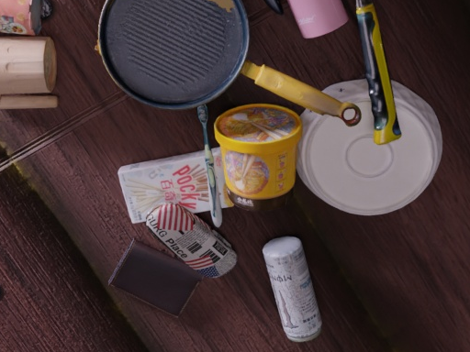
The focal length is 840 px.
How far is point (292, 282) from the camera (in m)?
1.202
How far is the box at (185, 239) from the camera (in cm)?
122.9
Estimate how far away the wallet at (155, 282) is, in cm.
127.9
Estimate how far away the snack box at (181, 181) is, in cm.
122.8
